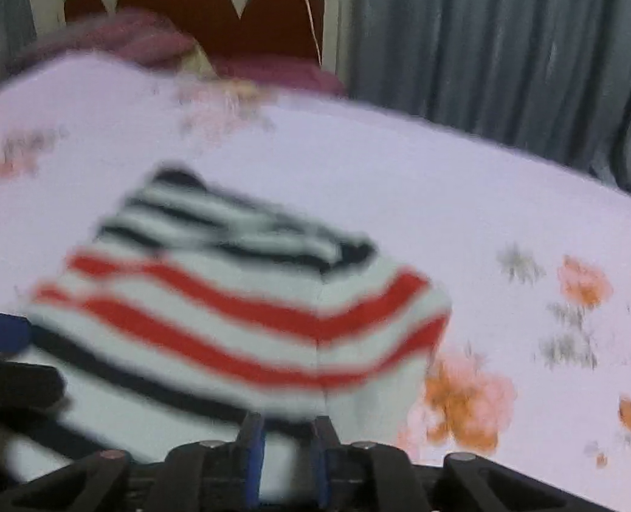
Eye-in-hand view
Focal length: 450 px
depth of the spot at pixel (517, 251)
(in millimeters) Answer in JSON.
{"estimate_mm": 344}

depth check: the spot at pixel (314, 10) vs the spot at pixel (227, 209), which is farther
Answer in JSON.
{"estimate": "spot at pixel (314, 10)"}

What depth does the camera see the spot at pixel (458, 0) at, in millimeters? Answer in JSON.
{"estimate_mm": 1211}

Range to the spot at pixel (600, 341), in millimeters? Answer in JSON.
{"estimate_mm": 274}

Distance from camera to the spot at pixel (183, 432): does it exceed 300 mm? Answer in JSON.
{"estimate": false}

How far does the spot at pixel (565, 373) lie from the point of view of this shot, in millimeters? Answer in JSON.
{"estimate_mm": 252}

